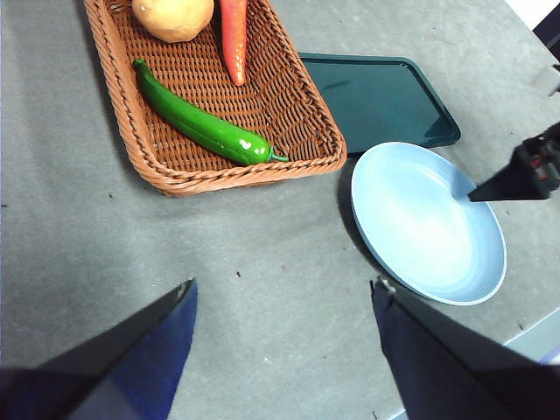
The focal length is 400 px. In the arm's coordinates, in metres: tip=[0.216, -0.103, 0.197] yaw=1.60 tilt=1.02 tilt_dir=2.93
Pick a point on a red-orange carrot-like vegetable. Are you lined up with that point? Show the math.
Red-orange carrot-like vegetable: pixel (232, 30)
Where the gripper would land if it went straight down: (190, 397)
Offset right in the image ≈ -0.013 m, ignoring height (the point only appears right of the landing spot because of the viewpoint)
Offset up in the image ≈ 0.350 m
Image right, in the arm's axes = (cos(yaw), sin(yaw)) = (cos(1.60), sin(1.60)) = (-0.029, 1.000)
Image up, in the arm's axes = (-sin(yaw), cos(yaw)) = (-1.000, -0.029)
Move = offset right × image right + offset up × image up = -0.013 × (-0.029, 1.000) + 0.350 × (-1.000, -0.029) = (-0.350, -0.023) m
Target = tip + move = (0.216, -0.103) + (-0.350, -0.023) = (-0.134, -0.126) m
Length of the move = √((-0.350)² + (-0.023)²) = 0.351 m
Lined up (within 0.02 m)? 0.351 ≥ 0.02, so no
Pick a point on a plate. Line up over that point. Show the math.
Plate: pixel (438, 241)
Where the gripper would land if it went straight down: (190, 397)
Offset right in the image ≈ 0.255 m
Offset up in the image ≈ 0.177 m
Image right, in the arm's axes = (cos(yaw), sin(yaw)) = (cos(1.60), sin(1.60)) = (-0.029, 1.000)
Image up, in the arm's axes = (-sin(yaw), cos(yaw)) = (-1.000, -0.029)
Move = offset right × image right + offset up × image up = 0.255 × (-0.029, 1.000) + 0.177 × (-1.000, -0.029) = (-0.184, 0.250) m
Target = tip + move = (0.216, -0.103) + (-0.184, 0.250) = (0.032, 0.147) m
Length of the move = √((-0.184)² + 0.250²) = 0.310 m
Lined up before moving (within 0.02 m)? 0.310 ≥ 0.02, so no
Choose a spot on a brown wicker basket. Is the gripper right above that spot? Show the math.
Brown wicker basket: pixel (278, 104)
Where the gripper would land if it went straight down: (190, 397)
Offset right in the image ≈ 0.047 m
Offset up in the image ≈ 0.280 m
Image right, in the arm's axes = (cos(yaw), sin(yaw)) = (cos(1.60), sin(1.60)) = (-0.029, 1.000)
Image up, in the arm's axes = (-sin(yaw), cos(yaw)) = (-1.000, -0.029)
Move = offset right × image right + offset up × image up = 0.047 × (-0.029, 1.000) + 0.280 × (-1.000, -0.029) = (-0.281, 0.039) m
Target = tip + move = (0.216, -0.103) + (-0.281, 0.039) = (-0.065, -0.064) m
Length of the move = √((-0.281)² + 0.039²) = 0.284 m
Lined up (within 0.02 m)? 0.284 ≥ 0.02, so no
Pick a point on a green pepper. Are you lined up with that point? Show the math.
Green pepper: pixel (236, 143)
Where the gripper would land if it went straight down: (190, 397)
Offset right in the image ≈ 0.005 m
Offset up in the image ≈ 0.195 m
Image right, in the arm's axes = (cos(yaw), sin(yaw)) = (cos(1.60), sin(1.60)) = (-0.029, 1.000)
Image up, in the arm's axes = (-sin(yaw), cos(yaw)) = (-1.000, -0.029)
Move = offset right × image right + offset up × image up = 0.005 × (-0.029, 1.000) + 0.195 × (-1.000, -0.029) = (-0.195, -0.001) m
Target = tip + move = (0.216, -0.103) + (-0.195, -0.001) = (0.021, -0.104) m
Length of the move = √((-0.195)² + (-0.001)²) = 0.195 m
Lined up (within 0.02 m)? 0.195 ≥ 0.02, so no
